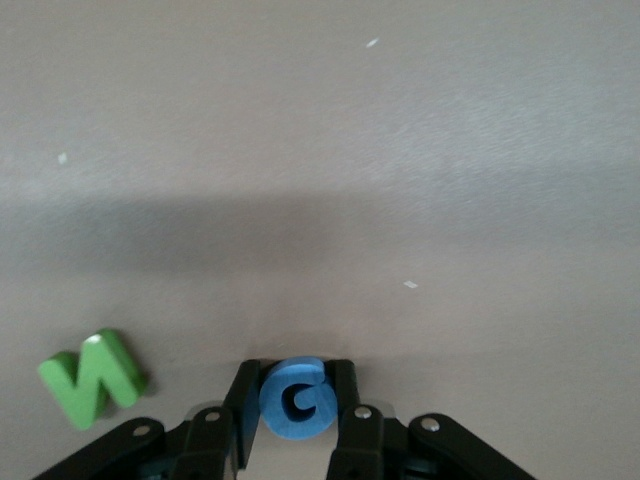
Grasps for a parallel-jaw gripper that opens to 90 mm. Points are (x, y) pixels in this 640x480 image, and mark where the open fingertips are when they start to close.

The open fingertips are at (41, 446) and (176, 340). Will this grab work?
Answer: Yes

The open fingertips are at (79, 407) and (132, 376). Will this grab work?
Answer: No

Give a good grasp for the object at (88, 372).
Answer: [[40, 406], [151, 348]]

